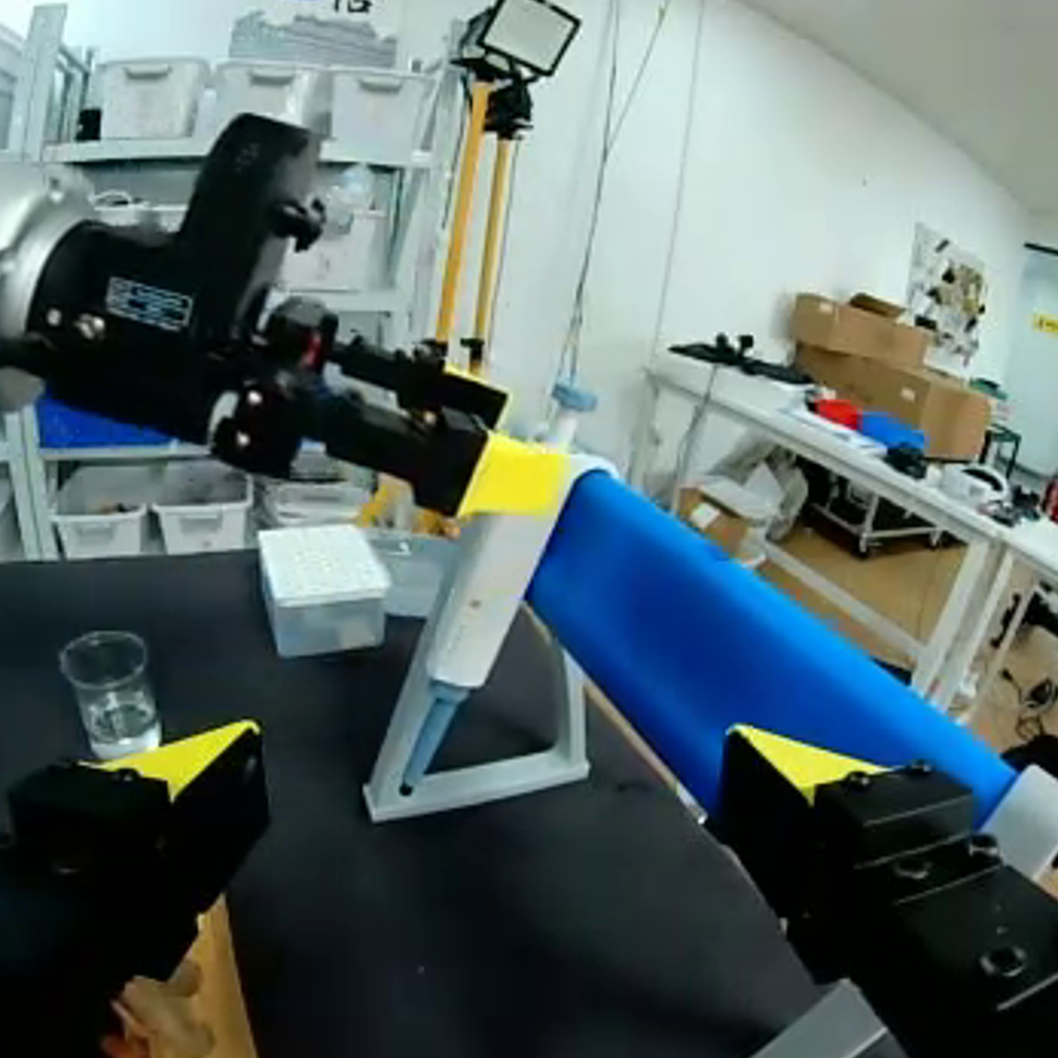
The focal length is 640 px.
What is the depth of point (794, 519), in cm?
295.7
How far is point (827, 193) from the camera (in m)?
2.836
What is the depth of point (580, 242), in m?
2.458
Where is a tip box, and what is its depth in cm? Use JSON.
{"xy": [321, 589], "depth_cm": 54.0}
